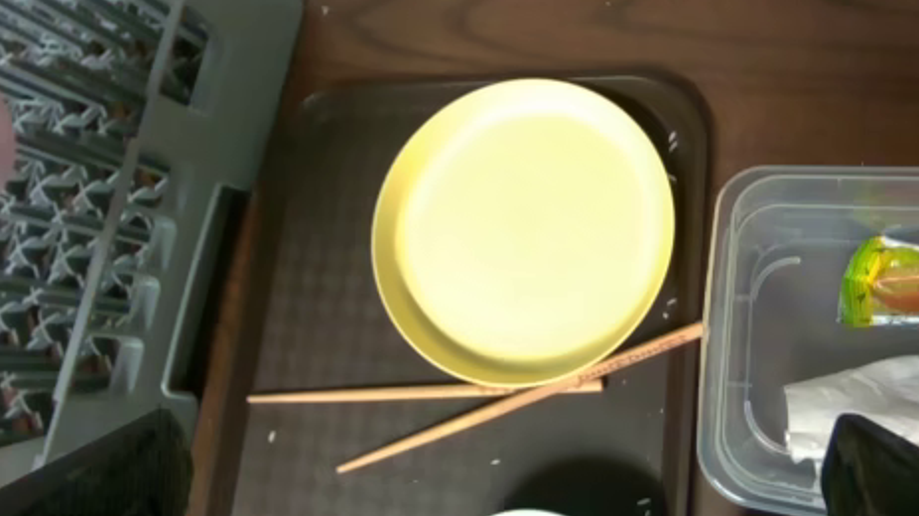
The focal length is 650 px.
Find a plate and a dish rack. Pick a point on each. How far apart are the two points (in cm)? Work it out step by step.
Plate: pixel (525, 225), depth: about 39.6 cm
Dish rack: pixel (34, 312), depth: about 50.8 cm
Difference across the image: about 39.1 cm
Depth difference = 50.8 - 39.6 = 11.2 cm
Straight-line distance = sqrt(difference across the image^2 + depth difference^2) = sqrt(39.1^2 + 11.2^2) = 40.7 cm
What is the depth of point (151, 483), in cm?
8.5
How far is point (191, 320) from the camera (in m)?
0.443
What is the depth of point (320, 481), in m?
0.405
